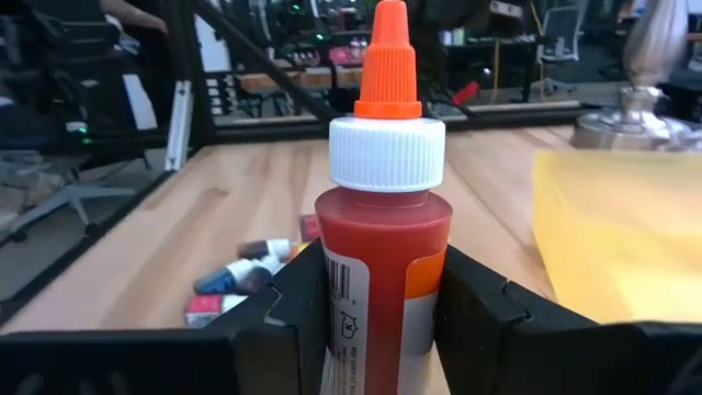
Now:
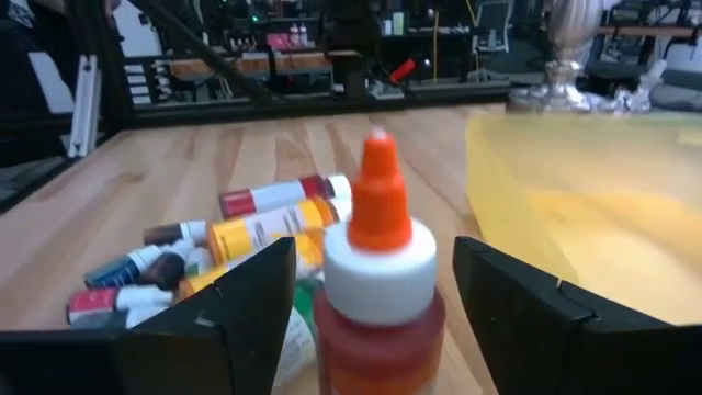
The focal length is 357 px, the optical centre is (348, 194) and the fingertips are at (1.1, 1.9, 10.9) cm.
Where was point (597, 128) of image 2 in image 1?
[675, 165]
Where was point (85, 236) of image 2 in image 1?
[186, 245]
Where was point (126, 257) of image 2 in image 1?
[225, 268]
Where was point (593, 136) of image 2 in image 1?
[671, 172]
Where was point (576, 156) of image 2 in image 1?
[650, 192]
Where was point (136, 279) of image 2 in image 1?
[234, 288]
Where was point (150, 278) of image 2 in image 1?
[247, 289]
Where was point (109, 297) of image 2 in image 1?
[216, 303]
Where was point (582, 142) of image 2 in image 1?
[658, 178]
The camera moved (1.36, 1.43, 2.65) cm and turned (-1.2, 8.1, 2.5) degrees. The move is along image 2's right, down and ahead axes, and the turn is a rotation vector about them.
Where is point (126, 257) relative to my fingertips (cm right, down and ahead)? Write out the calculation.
In image 1: (225, 268)
Lens distortion: small
Without the rotation = (225, 268) rotated by (1.2, -8.1, -2.5) degrees = (169, 271)
Parallax in x = 169 - 126 = 43 px
Pixels from centre = 169 - 348 = -179 px
Depth = (focal length * move right - pixels from centre * move ahead) / parallax = (357 * 1.36 - (-179) * 2.65) / 43 = (485.52 - (-474.35)) / 43 = 959.87 / 43 = 22.3 cm
Right of the camera = (x - centre x) * depth / focal length = (126 - 348) * 22.3 / 357 = -13.9 cm
Down from the camera = (y - centre y) * depth / focal length = (257 - 194) * 22.3 / 357 = 3.9 cm
Offset = (right, down, depth) - fingertips = (-13.9, 3.9, 22.3) - (1.1, 1.9, 10.9) = (-15.0, 2.0, 11.4) cm
Between the fingers? no
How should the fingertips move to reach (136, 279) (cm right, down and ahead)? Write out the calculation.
In image 1: (234, 288)
Lens distortion: small
Without the rotation = (234, 288) rotated by (1.2, -8.1, -2.5) degrees = (181, 291)
Parallax in x = 181 - 136 = 45 px
Pixels from centre = 181 - 348 = -167 px
Depth = (focal length * move right - pixels from centre * move ahead) / parallax = (357 * 1.36 - (-167) * 2.65) / 45 = (485.52 - (-442.55)) / 45 = 928.07 / 45 = 20.6 cm
Right of the camera ≈ -12.4 cm
Down from the camera ≈ 4.9 cm
Offset = (right, down, depth) - fingertips = (-12.4, 4.9, 20.6) - (1.1, 1.9, 10.9) = (-13.5, 3.0, 9.7) cm
Between the fingers? no
